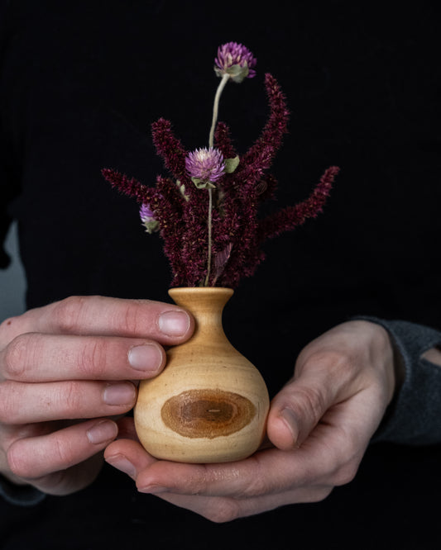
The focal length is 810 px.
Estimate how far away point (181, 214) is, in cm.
37.7
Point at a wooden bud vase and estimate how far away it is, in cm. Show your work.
Pixel: (203, 392)
Endpoints: (198, 462), (211, 286)
Size in the image = √((211 − 198)² + (462 − 286)²) = 176 px
Real size ≈ 7.6 cm
Distance = focal length × real size / size in the image = 810 × 7.6 / 176 = 35.0 cm
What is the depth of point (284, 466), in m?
0.360
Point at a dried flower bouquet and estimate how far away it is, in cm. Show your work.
Pixel: (220, 191)
Endpoints: (190, 285), (255, 59)
Size in the image = √((255 − 190)² + (285 − 59)²) = 235 px
Real size ≈ 10.8 cm
Distance = focal length × real size / size in the image = 810 × 10.8 / 235 = 37.2 cm
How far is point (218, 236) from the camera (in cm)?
36.7
